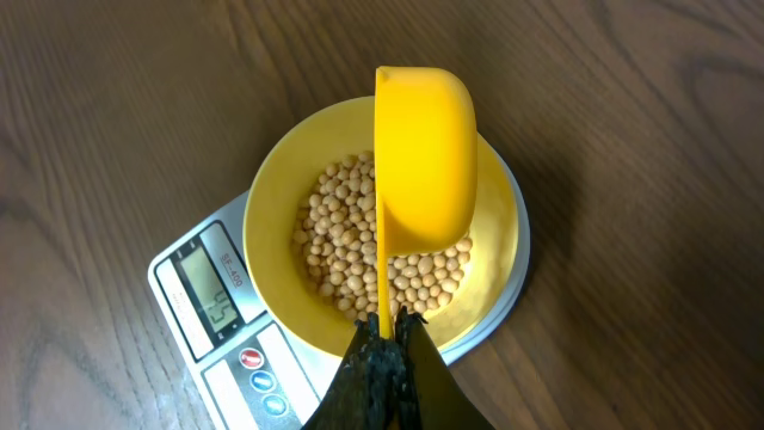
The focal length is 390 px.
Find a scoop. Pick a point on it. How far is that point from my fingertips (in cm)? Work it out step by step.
Where the fingertips would meet: at (377, 355), depth ≈ 9.5 cm
Scoop: at (425, 130), depth ≈ 10.1 cm
Forward = object depth - fingertip depth = 10.1 - 9.5 = 0.6 cm
Right of the fingertips ≈ 1.3 cm
Down from the fingertips ≈ -5.6 cm
Straight-line distance = √(forward² + right² + down²) = √(0.6² + 1.3² + (-5.6)²) = 5.8 cm
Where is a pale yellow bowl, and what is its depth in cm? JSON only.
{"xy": [332, 135], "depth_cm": 19.6}
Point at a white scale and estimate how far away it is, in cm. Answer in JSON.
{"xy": [260, 374], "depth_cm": 21.5}
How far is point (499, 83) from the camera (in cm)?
27.1
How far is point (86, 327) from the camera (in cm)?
25.4
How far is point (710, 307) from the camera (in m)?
0.219
